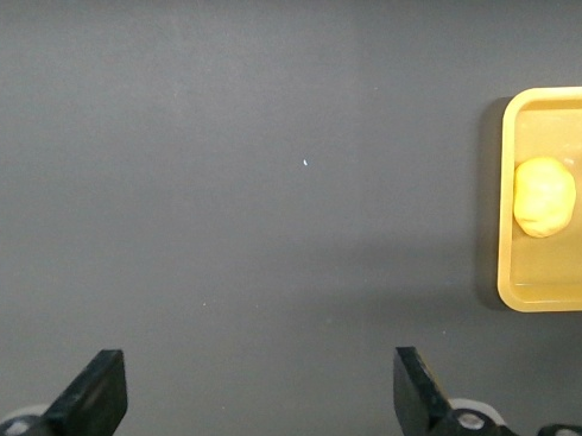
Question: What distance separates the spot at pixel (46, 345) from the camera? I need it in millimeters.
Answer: about 604 mm

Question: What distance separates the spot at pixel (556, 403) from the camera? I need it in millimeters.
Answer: about 603 mm

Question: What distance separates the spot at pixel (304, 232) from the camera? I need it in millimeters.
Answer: about 571 mm

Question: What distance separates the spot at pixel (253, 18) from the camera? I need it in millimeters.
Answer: about 529 mm

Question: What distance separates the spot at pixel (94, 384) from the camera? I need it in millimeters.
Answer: about 129 mm

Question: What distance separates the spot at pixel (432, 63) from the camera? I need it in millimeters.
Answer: about 534 mm

